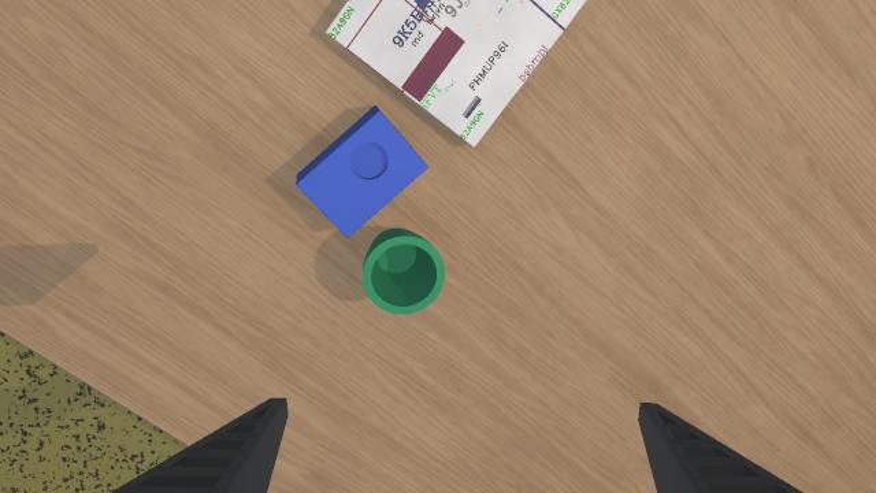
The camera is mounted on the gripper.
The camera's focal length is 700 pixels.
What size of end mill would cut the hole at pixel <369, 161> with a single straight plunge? About 0.021 m.
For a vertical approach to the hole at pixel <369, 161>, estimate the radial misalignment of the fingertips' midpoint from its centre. About 0.013 m.
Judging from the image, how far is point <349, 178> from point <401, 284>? About 0.075 m.
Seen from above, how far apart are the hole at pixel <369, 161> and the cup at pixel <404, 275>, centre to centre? About 0.065 m.
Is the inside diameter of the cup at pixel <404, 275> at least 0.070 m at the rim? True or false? False.
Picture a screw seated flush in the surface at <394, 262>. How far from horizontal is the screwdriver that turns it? About 90 deg.
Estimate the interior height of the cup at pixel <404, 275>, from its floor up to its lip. About 0.038 m.
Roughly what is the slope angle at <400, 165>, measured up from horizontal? About 0 deg.
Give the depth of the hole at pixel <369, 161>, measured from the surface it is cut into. About 0.004 m.
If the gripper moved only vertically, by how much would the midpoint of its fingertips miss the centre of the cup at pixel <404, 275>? About 0.051 m.
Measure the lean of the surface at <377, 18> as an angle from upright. About 90 deg.
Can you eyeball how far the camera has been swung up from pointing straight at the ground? About 20 deg.
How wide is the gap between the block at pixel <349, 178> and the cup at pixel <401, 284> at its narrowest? About 0.012 m.
